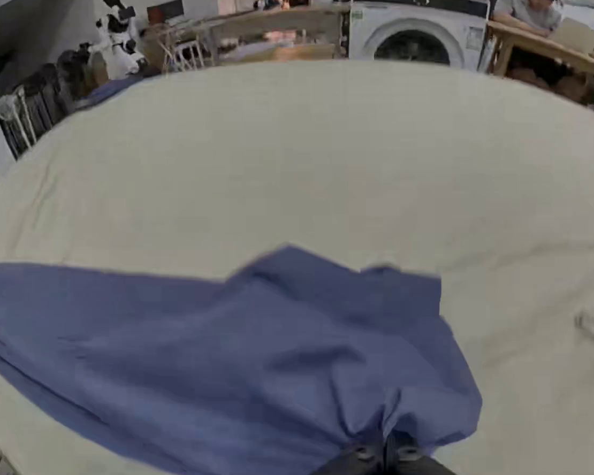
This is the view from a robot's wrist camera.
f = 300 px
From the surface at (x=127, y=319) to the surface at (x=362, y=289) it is 189 millimeters.
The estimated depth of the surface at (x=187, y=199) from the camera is 344 millimeters.
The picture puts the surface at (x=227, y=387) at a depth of 177 millimeters.
